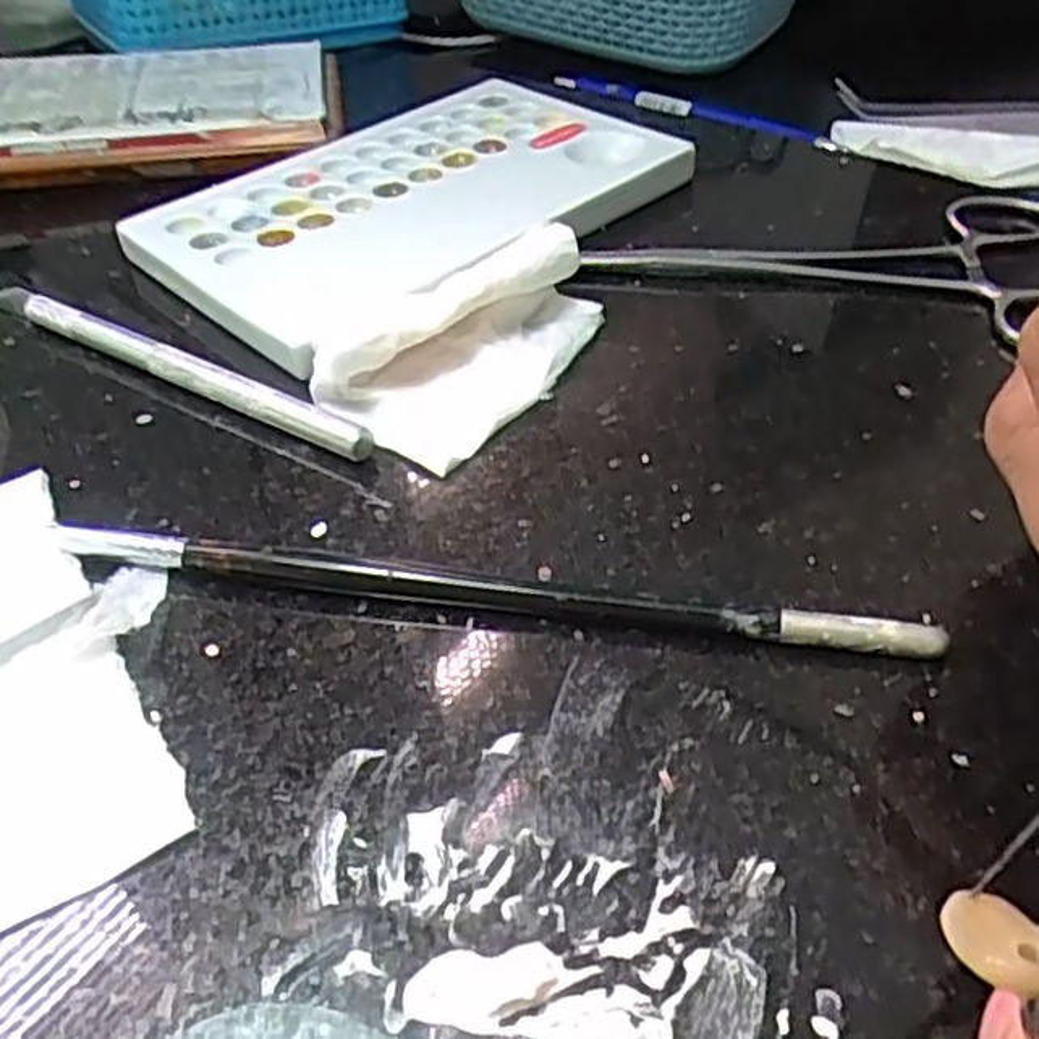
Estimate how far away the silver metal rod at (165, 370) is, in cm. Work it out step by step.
Opposite edges: (0, 290), (373, 449)
True size ≈ 10.0 cm
Size in the image = sqrt((373 - 0)^2 + (449 - 290)^2) = 405 px
Focal length ≈ 970 px
Distance = focal length * true size / size in the image = 970 * 10.0 / 405 = 24.0 cm
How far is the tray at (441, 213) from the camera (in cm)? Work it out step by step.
Opposite edges: (194, 309), (661, 132)
True size ≈ 15.1 cm
Size in the image = sqrt((661 - 194)^2 + (309 - 132)^2) = 499 px
Distance = focal length * true size / size in the image = 970 * 15.1 / 499 = 29.4 cm
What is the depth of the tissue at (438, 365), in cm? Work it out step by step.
Opposite edges: (308, 391), (579, 266)
True size ≈ 7.2 cm
Size in the image = sqrt((579 - 308)^2 + (391 - 266)^2) = 298 px
Distance = focal length * true size / size in the image = 970 * 7.2 / 298 = 23.4 cm
